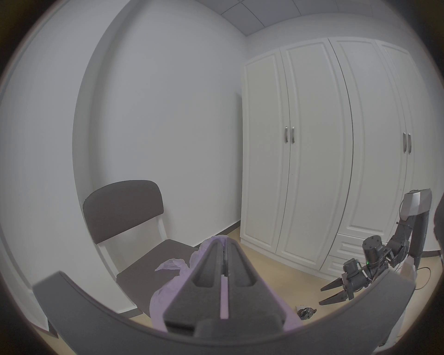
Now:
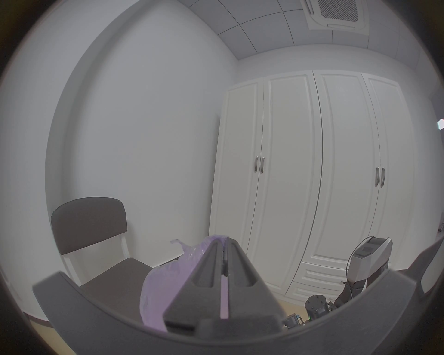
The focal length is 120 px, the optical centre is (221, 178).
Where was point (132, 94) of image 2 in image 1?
[151, 80]
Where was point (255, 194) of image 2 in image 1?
[287, 165]
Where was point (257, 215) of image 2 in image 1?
[291, 187]
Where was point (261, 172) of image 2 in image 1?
[293, 143]
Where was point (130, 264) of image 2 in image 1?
[168, 246]
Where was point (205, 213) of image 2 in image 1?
[235, 192]
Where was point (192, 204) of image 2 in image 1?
[222, 183]
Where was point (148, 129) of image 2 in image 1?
[172, 112]
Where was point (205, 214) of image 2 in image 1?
[235, 193]
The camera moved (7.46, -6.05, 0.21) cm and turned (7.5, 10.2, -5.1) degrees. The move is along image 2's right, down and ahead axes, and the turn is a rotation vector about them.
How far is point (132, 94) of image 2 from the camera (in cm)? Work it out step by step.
Match in image 1: (151, 80)
Lens distortion: too large to triangulate
Depth by eye ~ 57.4 cm
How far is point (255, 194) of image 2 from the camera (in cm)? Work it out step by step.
Match in image 1: (287, 165)
Lens distortion: too large to triangulate
Depth by eye ~ 82.4 cm
